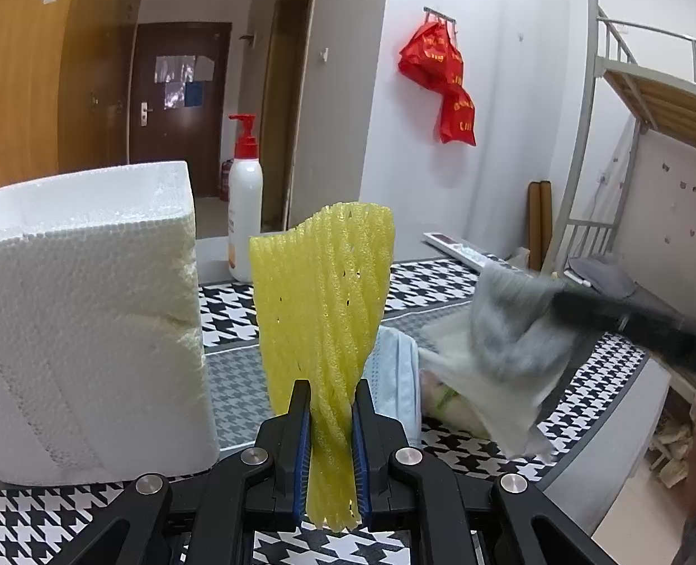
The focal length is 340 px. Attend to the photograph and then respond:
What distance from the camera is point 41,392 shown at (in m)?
0.105

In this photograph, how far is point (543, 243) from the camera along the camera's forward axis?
2.196 meters

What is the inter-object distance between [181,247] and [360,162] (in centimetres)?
144.6

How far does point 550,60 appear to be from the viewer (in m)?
1.674

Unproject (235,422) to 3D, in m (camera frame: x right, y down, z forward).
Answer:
(-0.080, 0.099, 0.221)

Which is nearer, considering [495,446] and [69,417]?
[69,417]

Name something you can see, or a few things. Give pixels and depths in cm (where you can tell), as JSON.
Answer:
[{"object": "white tissue", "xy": [495, 392]}, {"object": "grey sock", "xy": [511, 325], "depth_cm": 16.2}, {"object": "light blue face mask", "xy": [396, 375], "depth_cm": 22.7}, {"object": "white foam box", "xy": [47, 325], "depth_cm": 9.8}, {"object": "yellow foam net sleeve", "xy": [323, 303]}, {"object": "bunk bed", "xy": [663, 124]}]

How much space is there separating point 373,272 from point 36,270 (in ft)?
0.402

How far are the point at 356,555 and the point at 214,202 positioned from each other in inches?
146.69

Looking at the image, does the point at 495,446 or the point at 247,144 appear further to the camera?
the point at 247,144

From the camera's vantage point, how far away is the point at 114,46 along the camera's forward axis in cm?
159.1

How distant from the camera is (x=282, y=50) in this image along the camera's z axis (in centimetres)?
226.1

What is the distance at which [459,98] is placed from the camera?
1402 mm

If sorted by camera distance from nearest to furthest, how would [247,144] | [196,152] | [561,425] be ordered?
1. [561,425]
2. [247,144]
3. [196,152]

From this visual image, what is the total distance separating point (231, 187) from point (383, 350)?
252 mm

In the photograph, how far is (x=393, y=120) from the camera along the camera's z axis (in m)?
1.402

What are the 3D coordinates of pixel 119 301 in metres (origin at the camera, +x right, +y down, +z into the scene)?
(-0.088, 0.006, 0.112)

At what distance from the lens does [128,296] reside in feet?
0.370
